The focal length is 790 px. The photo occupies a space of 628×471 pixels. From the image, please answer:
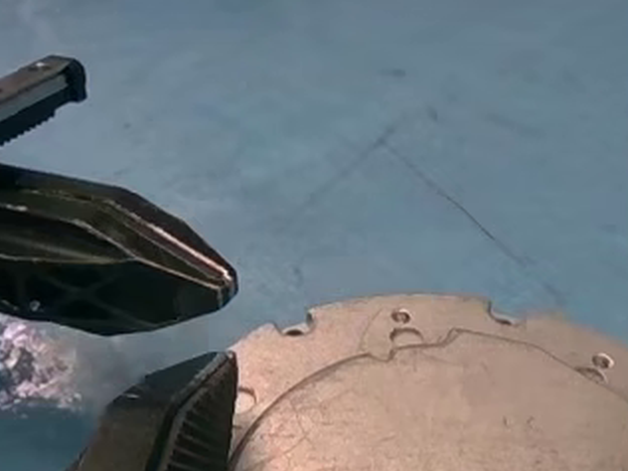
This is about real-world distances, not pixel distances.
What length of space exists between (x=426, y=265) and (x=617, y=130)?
9.0 cm

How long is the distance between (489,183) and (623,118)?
0.057 metres

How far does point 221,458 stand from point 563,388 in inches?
1.79

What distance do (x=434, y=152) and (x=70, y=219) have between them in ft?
0.501

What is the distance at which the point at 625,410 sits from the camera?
9.9 centimetres

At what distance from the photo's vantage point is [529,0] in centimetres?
36.9

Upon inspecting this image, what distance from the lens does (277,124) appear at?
320 millimetres

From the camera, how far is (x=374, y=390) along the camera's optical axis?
104 millimetres

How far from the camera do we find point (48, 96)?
0.203 m

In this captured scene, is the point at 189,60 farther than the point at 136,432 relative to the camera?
Yes

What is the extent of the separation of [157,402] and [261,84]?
0.283 meters

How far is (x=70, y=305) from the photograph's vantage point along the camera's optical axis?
0.525 feet

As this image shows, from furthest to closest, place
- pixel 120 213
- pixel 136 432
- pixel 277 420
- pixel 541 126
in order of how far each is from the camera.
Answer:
pixel 541 126, pixel 120 213, pixel 277 420, pixel 136 432

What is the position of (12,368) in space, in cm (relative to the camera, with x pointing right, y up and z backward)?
(-8.6, -3.8, -22.9)

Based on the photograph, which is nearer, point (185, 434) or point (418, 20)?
point (185, 434)

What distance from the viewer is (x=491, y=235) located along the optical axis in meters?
0.232

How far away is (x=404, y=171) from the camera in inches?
10.66

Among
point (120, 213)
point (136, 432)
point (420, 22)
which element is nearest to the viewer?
point (136, 432)

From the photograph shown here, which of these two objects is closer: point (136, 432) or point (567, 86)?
point (136, 432)

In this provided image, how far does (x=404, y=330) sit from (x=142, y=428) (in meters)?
0.048

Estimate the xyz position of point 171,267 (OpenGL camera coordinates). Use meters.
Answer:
(-0.027, -0.006, -0.151)

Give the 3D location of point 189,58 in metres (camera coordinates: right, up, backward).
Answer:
(-0.061, 0.087, -0.399)

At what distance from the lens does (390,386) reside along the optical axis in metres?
0.104
